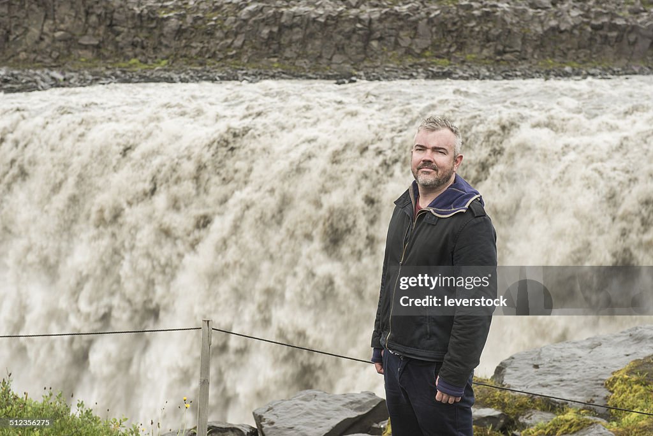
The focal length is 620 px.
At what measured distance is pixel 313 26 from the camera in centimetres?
2652

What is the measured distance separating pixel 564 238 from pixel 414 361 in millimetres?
7274

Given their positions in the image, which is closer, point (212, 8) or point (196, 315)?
point (196, 315)

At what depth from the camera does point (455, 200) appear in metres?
3.51

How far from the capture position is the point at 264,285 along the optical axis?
1122 cm

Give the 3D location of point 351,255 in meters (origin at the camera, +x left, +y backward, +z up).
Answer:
(-0.45, -11.11, -0.68)

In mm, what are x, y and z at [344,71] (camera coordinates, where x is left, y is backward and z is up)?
(-713, -25203, 5947)

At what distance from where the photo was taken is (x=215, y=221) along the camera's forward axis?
12.2 m

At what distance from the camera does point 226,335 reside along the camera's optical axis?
36.5ft

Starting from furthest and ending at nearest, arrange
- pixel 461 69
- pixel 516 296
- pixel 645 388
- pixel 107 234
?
pixel 461 69 > pixel 107 234 > pixel 516 296 > pixel 645 388

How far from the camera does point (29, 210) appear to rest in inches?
542

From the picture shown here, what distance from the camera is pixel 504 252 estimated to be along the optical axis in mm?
10508

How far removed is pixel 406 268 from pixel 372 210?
25.8ft

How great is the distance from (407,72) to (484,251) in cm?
2202

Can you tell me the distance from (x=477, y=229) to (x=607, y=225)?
24.5ft

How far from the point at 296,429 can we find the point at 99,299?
23.1ft

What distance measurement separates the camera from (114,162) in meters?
13.8

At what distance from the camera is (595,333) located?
9.12m

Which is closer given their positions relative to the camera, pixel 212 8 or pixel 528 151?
pixel 528 151

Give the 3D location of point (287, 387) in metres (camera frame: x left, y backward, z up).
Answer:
(0.65, -10.44, -2.85)

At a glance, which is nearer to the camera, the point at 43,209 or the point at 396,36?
the point at 43,209

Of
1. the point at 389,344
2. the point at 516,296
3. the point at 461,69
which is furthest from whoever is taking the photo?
the point at 461,69

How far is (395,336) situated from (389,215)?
7.99 metres
